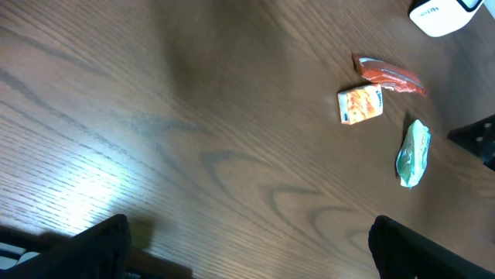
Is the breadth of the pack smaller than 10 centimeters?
yes
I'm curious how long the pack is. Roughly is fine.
approximately 13 centimeters
